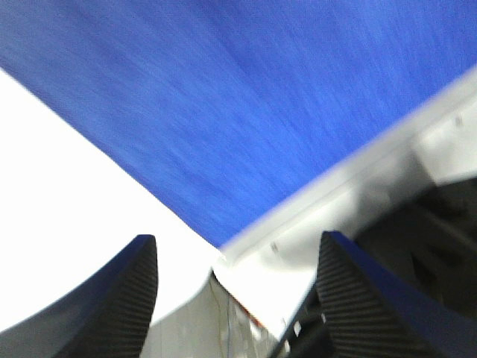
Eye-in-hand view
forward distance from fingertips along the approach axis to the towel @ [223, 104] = 0.115 m.
